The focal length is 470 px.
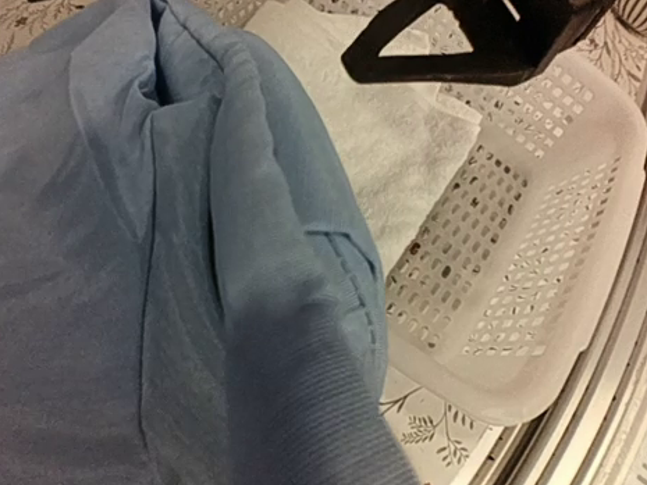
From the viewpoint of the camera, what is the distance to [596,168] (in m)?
0.30

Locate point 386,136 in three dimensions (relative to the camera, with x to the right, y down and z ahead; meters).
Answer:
(0.045, -0.075, 0.330)

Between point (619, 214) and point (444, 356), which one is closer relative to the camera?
point (619, 214)

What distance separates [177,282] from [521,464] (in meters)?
0.30

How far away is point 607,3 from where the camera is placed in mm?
133

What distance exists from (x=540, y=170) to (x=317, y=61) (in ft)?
0.67

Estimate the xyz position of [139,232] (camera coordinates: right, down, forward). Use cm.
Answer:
(-5.1, -0.2, 12.4)

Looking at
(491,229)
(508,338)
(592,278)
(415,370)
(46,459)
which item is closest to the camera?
(46,459)

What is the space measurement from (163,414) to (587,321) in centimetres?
21.5

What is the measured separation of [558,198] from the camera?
334 mm

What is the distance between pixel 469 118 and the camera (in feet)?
1.15

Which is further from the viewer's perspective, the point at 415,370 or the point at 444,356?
the point at 444,356

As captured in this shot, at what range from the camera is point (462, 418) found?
0.30 m

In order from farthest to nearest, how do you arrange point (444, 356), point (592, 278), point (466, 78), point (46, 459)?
point (444, 356) > point (592, 278) > point (466, 78) > point (46, 459)

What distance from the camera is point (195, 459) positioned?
0.344 ft

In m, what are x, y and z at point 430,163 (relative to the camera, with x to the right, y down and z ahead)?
(0.077, -0.056, 0.329)

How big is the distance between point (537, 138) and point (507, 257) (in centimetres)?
10.5

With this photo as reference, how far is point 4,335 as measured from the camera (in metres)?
0.11

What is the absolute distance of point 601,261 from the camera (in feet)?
0.79

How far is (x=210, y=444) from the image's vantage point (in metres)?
0.10

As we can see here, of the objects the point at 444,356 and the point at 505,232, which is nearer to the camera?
the point at 444,356

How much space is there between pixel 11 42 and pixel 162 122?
0.37 meters

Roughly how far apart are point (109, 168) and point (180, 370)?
62 mm
